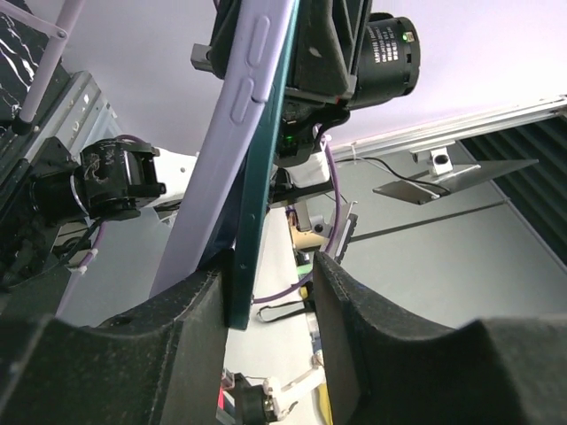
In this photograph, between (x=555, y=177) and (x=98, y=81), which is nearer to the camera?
(x=98, y=81)

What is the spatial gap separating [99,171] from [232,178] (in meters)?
0.327

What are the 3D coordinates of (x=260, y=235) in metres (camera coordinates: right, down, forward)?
(-0.005, 0.007, 0.111)

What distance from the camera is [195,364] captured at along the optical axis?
77 mm

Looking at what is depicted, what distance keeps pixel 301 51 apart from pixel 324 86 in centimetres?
2.7

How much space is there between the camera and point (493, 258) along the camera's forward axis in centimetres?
266.7

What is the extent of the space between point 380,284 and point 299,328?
783 mm

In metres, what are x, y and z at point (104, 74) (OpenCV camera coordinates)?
(-0.304, -0.247, 0.604)

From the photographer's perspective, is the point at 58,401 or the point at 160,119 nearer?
the point at 58,401

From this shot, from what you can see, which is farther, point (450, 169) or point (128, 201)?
point (450, 169)

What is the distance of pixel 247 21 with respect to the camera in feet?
0.272

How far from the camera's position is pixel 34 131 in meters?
0.448

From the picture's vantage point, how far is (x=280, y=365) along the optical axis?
2.178 m

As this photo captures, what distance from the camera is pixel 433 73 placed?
0.663 metres

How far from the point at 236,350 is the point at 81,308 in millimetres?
1980

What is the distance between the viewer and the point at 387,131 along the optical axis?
0.755 m

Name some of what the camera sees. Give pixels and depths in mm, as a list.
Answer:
- dark teal phone [259,186]: 104 mm
- lavender case [226,115]: 90 mm

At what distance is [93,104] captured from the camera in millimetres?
599
